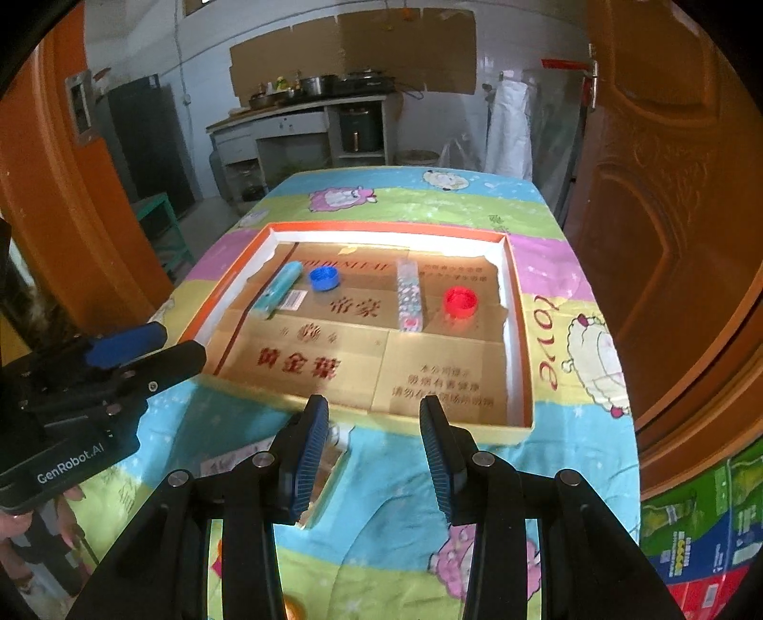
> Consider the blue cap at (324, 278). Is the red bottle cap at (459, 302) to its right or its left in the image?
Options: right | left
right
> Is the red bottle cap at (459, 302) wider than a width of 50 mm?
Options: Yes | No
No
